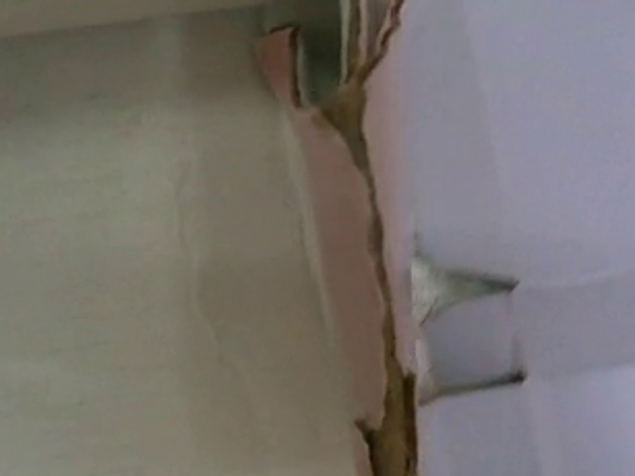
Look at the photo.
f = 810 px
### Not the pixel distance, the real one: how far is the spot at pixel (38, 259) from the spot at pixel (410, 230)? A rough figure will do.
11 centimetres.

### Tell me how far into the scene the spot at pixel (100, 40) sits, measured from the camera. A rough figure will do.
22 centimetres.

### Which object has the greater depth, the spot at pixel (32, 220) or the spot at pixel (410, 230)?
The spot at pixel (410, 230).

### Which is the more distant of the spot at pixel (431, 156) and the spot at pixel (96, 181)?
The spot at pixel (431, 156).

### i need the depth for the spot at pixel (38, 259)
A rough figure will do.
22 centimetres.

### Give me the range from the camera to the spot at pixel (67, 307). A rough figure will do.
21 centimetres.

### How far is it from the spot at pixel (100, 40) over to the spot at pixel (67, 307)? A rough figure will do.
7 centimetres.

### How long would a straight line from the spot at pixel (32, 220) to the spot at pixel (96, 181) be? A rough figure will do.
2 centimetres.

